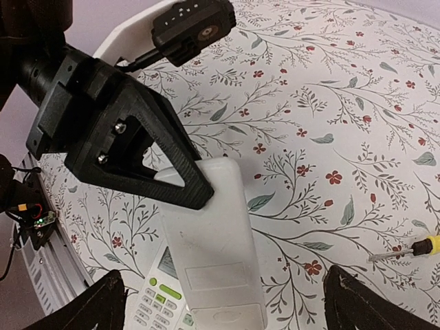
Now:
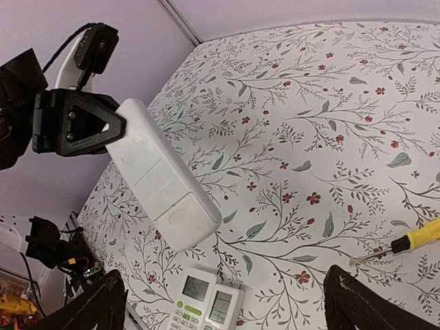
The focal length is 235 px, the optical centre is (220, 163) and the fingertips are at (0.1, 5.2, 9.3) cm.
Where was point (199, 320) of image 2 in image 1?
[177, 306]
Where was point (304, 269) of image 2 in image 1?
[316, 258]
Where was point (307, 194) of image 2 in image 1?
[327, 171]
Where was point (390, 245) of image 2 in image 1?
[411, 246]
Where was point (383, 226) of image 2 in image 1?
[404, 224]
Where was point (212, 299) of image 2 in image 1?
[197, 281]
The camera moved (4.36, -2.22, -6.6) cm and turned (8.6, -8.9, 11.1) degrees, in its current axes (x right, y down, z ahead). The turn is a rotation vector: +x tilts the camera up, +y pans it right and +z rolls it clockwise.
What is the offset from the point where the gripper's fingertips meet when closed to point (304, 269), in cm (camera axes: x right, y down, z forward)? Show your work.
In image 1: (316, 258)
Lens distortion: large, but it mostly cancels out here
Corrected for the turn = (316, 258) rotated by (-8.6, 8.9, -11.1) degrees = (395, 285)
Parallax in x = 395 - 304 = 91 px
Pixels from centre = 395 - 220 = 175 px
Depth = (focal length * move right - pixels from centre * move ahead) / parallax = (235 * 4.36 - 175 * (-6.6)) / 91 = (1024.6 - (-1155)) / 91 = 2179.6 / 91 = 24.0 cm
Right of the camera ~ 9.7 cm
Down from the camera ~ 12.1 cm
Offset = (right, down, depth) - fingertips = (9.7, 12.1, 24.0) - (0.1, 5.2, 9.3) = (9.6, 6.9, 14.7) cm
Is that point where the fingertips would close? no
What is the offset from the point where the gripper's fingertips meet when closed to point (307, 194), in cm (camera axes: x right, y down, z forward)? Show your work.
In image 1: (327, 171)
Lens distortion: small
Corrected for the turn = (327, 171) rotated by (-8.6, 8.9, -11.1) degrees = (379, 182)
Parallax in x = 379 - 307 = 72 px
Pixels from centre = 379 - 220 = 159 px
Depth = (focal length * move right - pixels from centre * move ahead) / parallax = (235 * 4.36 - 159 * (-6.6)) / 72 = (1024.6 - (-1049.4)) / 72 = 2074 / 72 = 28.8 cm
Right of the camera ~ 11.2 cm
Down from the camera ~ 4.0 cm
Offset = (right, down, depth) - fingertips = (11.2, 4.0, 28.8) - (0.1, 5.2, 9.3) = (11.1, -1.2, 19.5) cm
Is that point where the fingertips would close? no
